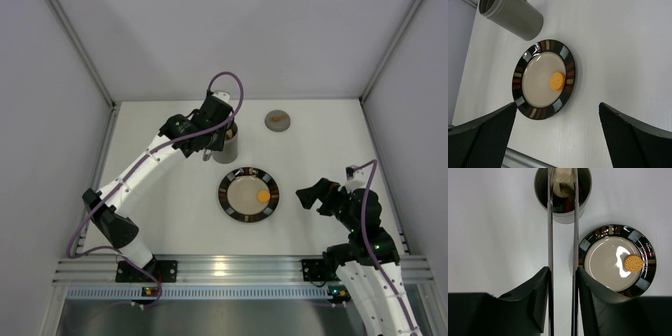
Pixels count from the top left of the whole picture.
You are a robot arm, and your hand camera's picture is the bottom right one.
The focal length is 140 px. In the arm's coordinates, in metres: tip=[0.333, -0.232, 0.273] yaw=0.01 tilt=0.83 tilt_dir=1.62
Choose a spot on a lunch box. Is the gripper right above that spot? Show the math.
Lunch box: at (586, 189)
Spot straight below the gripper: (568, 254)
Offset right in the picture ~ 0.040 m
Offset up in the picture ~ 0.138 m
Picture right, in the arm's axes = (cos(yaw), sin(yaw)) = (cos(0.01), sin(0.01)) = (1.000, 0.010)
Picture up, in the arm's axes = (-sin(yaw), cos(yaw)) = (-0.010, 1.000)
Move = offset right * picture right + offset up * picture up = 0.040 * (1.000, 0.010) + 0.138 * (-0.010, 1.000) = (0.039, 0.138) m
Target = tip + move = (0.333, -0.232) + (0.039, 0.138) = (0.372, -0.094) m
Distance to move = sqrt(0.039**2 + 0.138**2) = 0.143 m
Lined up (within 0.02 m)? 0.143 >= 0.02, so no
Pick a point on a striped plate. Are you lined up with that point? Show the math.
Striped plate: at (644, 242)
Spot straight below the gripper: (568, 254)
Offset right in the picture ~ 0.205 m
Offset up in the picture ~ 0.033 m
Picture right, in the arm's axes = (cos(yaw), sin(yaw)) = (cos(0.01), sin(0.01)) = (1.000, 0.010)
Picture up, in the arm's axes = (-sin(yaw), cos(yaw)) = (-0.010, 1.000)
Move = offset right * picture right + offset up * picture up = 0.205 * (1.000, 0.010) + 0.033 * (-0.010, 1.000) = (0.205, 0.035) m
Target = tip + move = (0.333, -0.232) + (0.205, 0.035) = (0.538, -0.197) m
Distance to move = sqrt(0.205**2 + 0.035**2) = 0.208 m
Lined up (within 0.02 m)? 0.208 >= 0.02, so no
